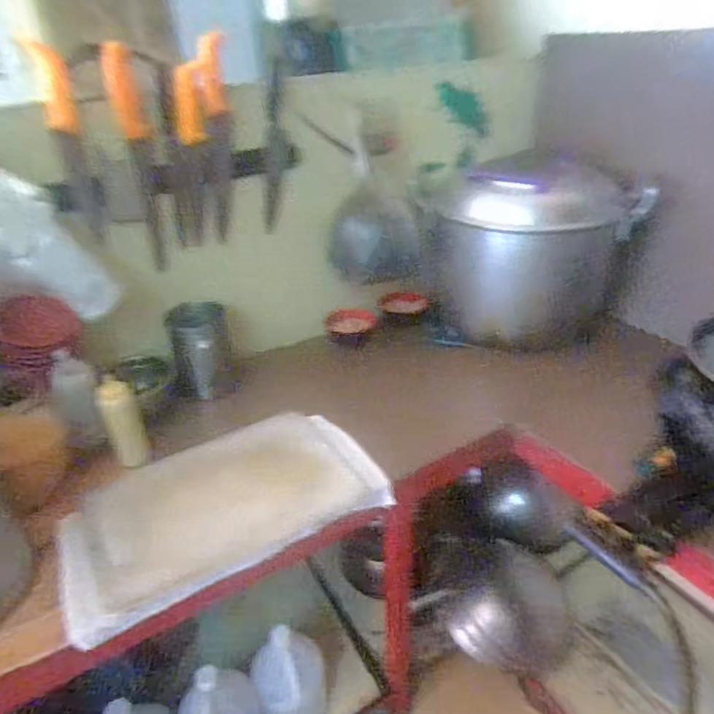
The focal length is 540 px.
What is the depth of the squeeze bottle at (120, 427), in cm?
90.2
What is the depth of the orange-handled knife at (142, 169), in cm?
91.7
